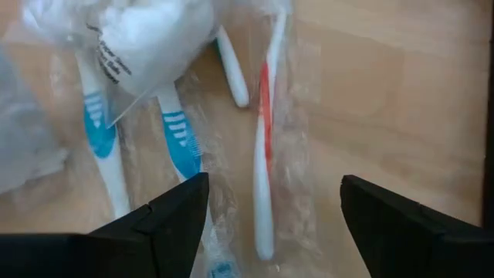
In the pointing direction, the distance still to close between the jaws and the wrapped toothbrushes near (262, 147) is 14 millimetres.
